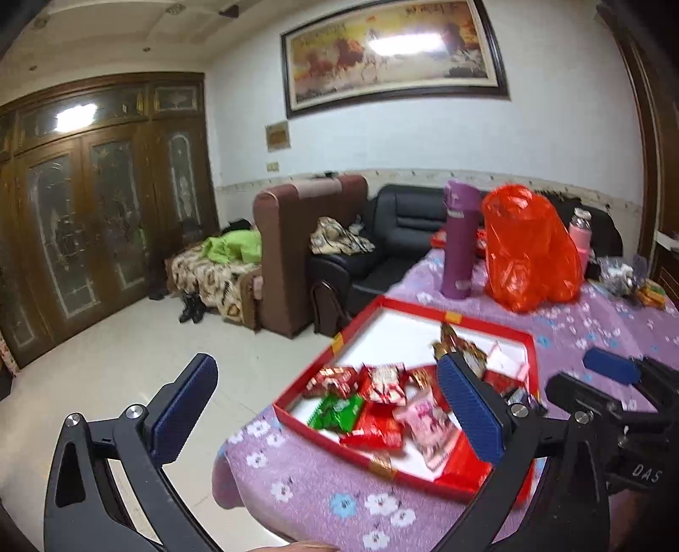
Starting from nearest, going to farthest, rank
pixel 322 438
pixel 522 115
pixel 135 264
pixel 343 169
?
pixel 322 438 → pixel 522 115 → pixel 343 169 → pixel 135 264

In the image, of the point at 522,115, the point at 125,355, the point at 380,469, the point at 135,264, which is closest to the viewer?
the point at 380,469

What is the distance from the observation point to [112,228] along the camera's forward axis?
2013 mm

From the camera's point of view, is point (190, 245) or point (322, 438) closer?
point (322, 438)

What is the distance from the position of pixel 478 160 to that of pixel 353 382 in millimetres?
1842

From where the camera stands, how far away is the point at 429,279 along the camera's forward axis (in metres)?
0.536

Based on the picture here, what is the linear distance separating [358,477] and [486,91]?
6.814 feet

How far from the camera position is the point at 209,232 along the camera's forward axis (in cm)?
310.9

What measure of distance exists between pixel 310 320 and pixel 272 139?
1.836 m

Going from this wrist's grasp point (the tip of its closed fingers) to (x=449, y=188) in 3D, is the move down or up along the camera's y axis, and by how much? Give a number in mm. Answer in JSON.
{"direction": "up", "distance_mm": 192}

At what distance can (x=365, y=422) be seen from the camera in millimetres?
221

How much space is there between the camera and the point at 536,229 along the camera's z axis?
36.2cm

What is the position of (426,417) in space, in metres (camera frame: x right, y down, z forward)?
(0.090, 0.125, 0.202)

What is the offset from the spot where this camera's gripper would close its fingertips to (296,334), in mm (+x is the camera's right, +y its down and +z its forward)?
(-196, 333, 1557)

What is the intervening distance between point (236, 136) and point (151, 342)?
2.331m

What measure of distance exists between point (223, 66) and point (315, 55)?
143.0 centimetres

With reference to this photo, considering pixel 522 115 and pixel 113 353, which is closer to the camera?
pixel 522 115

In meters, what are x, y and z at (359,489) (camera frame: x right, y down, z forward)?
(0.027, 0.178, 0.168)

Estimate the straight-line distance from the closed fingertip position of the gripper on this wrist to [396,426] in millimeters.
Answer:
146

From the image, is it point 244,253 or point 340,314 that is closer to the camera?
point 340,314

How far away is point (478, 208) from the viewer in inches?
15.66

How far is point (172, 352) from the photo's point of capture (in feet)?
5.050

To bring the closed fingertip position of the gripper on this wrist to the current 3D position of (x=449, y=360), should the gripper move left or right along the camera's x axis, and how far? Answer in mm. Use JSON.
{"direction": "right", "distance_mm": 51}

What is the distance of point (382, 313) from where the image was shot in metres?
0.421

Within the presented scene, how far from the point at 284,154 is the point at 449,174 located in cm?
153.6

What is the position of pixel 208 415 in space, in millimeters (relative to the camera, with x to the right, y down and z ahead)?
(-591, 680, 1085)

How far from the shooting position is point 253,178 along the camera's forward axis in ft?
8.741
